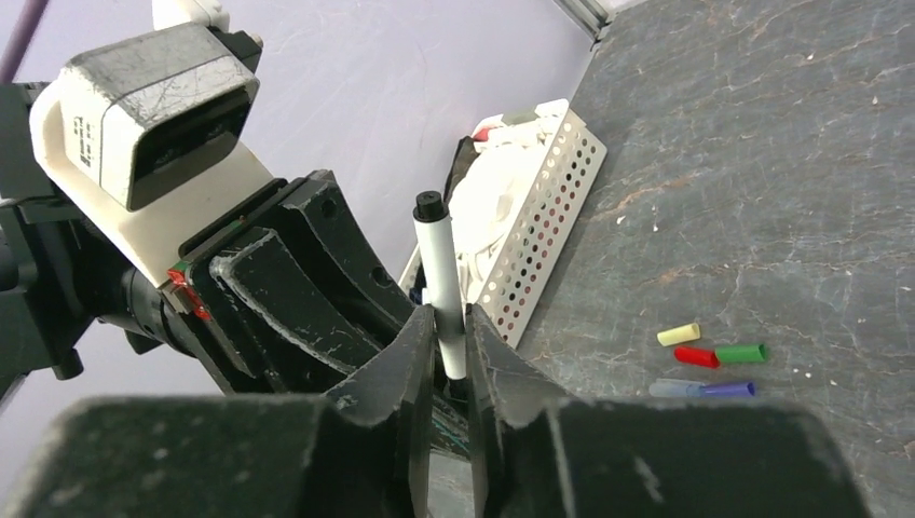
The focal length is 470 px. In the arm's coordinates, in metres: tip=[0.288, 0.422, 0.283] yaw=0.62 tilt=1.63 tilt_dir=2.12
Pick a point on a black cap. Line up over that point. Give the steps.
Black cap: pixel (429, 210)
Going straight down, the gripper lands at: (450, 312)
Offset right in the image: about 0.026 m, ignoring height (the point only appears left of the landing spot because of the viewpoint)
Offset up in the image: about 0.005 m
Image right, in the arm's axes = (cos(yaw), sin(yaw)) = (cos(0.62), sin(0.62)) = (0.814, 0.581)
Image up, in the arm's axes = (-sin(yaw), cos(yaw)) = (-0.581, 0.814)
Move = offset right * image right + offset up * image up = 0.026 * (0.814, 0.581) + 0.005 * (-0.581, 0.814) = (0.018, 0.019) m
Goal = tip + move = (0.288, 0.422) + (0.018, 0.019) = (0.306, 0.441) m
Distance to move = sqrt(0.018^2 + 0.019^2) = 0.026 m
Already lined up (within 0.02 m)? 0.026 >= 0.02, so no
